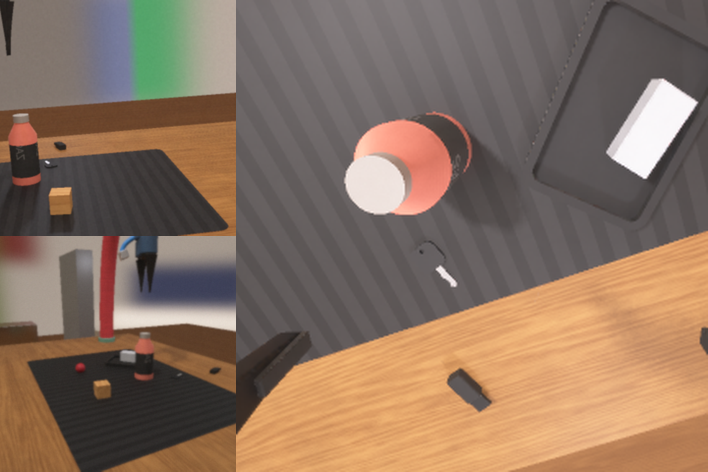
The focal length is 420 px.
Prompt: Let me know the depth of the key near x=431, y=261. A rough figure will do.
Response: Roughly 38 cm.

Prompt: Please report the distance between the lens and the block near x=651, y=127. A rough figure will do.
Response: Roughly 28 cm.

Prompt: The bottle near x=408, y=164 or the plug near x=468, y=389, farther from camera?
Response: The plug.

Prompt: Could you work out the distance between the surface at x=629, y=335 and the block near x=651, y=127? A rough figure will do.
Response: Roughly 20 cm.

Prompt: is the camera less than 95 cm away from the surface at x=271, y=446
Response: Yes.

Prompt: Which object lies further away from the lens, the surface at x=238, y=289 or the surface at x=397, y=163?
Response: The surface at x=238, y=289.

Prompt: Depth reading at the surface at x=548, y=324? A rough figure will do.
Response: Roughly 39 cm.

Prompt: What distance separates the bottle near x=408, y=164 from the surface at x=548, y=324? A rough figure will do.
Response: Roughly 22 cm.

